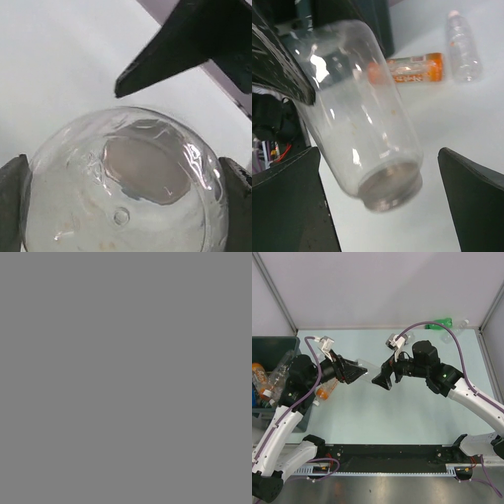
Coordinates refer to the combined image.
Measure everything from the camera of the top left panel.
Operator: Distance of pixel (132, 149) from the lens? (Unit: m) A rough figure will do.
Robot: The depth is 0.12 m.
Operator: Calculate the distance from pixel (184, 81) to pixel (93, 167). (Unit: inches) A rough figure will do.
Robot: My estimate is 26 in.
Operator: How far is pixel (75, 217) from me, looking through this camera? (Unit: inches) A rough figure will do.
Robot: It's roughly 5 in from the lens.
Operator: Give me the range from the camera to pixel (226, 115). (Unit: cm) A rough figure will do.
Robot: Maybe 79 cm.
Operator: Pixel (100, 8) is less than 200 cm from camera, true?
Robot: Yes.
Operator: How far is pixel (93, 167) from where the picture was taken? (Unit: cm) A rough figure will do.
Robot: Estimated at 12 cm.
